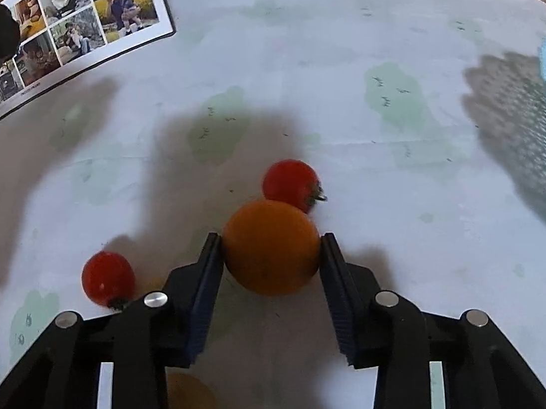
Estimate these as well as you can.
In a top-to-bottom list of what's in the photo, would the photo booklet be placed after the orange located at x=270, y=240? no
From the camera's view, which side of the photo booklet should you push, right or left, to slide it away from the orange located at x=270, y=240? right
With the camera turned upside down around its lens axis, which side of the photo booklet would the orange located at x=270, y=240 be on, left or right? left
